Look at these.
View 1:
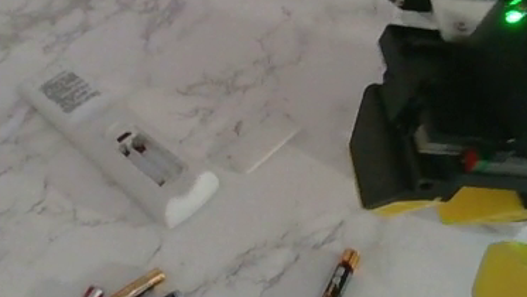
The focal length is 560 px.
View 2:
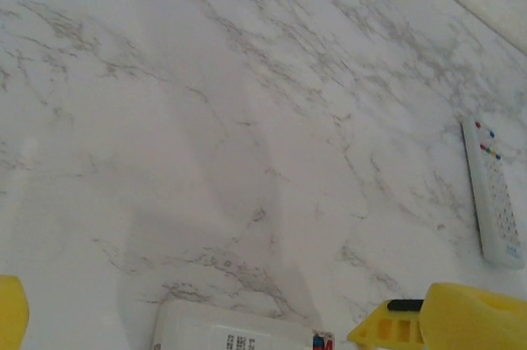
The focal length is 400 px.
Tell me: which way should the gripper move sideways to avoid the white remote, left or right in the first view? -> right
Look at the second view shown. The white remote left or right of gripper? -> right
